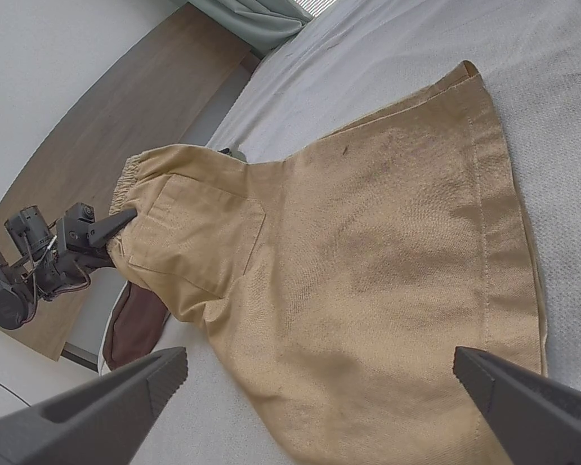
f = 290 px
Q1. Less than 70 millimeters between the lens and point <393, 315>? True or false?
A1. false

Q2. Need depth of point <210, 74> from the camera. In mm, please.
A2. about 1142 millimeters

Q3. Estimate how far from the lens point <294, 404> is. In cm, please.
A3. about 16.4 centimeters

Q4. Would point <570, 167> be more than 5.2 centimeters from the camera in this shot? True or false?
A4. true

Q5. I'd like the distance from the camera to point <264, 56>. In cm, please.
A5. about 124.4 centimeters

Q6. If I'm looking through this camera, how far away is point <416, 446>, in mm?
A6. about 103 millimeters

